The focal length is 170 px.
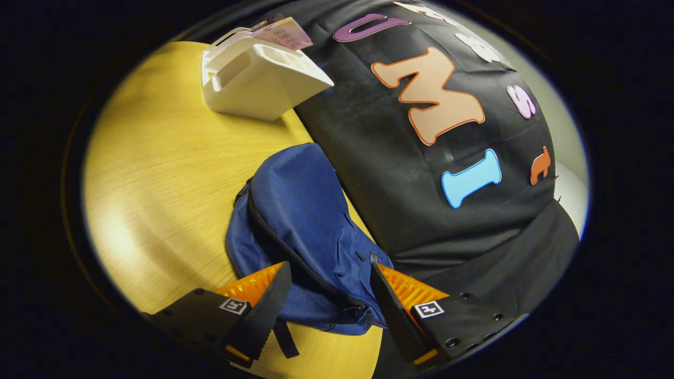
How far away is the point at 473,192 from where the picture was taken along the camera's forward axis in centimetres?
49.9

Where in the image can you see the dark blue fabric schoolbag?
[305, 231]

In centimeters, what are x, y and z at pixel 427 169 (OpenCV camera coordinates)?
(30.9, -9.9, 52.6)

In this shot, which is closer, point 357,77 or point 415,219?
point 357,77

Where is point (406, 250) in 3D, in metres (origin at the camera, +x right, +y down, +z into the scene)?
(0.293, 0.275, 0.647)

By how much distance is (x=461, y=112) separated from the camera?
39.6 cm

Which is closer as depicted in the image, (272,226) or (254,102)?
(272,226)

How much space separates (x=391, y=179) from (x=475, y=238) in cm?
52.2

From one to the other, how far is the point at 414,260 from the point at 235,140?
799mm

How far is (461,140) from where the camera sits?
452 millimetres

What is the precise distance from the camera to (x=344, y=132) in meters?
0.559

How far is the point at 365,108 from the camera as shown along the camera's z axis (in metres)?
0.510

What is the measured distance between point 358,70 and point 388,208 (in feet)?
1.947

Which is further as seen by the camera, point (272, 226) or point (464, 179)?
point (464, 179)

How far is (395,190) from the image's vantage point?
1.895 feet

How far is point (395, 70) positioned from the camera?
1.298 ft

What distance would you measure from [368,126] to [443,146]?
10.71 inches

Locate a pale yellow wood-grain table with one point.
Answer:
[158,158]

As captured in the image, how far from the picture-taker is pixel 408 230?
2.010 ft
